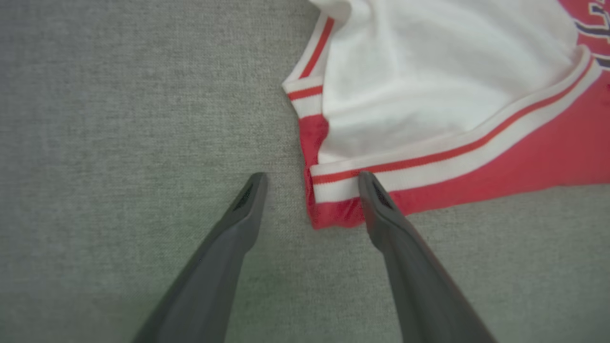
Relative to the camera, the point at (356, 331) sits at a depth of 11 centimeters.
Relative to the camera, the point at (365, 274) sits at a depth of 11 centimeters.
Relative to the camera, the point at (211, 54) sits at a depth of 10 centimeters.
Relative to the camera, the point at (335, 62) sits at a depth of 10 centimeters.
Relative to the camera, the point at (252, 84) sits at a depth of 10 centimeters.
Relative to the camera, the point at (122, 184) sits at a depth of 9 centimeters.
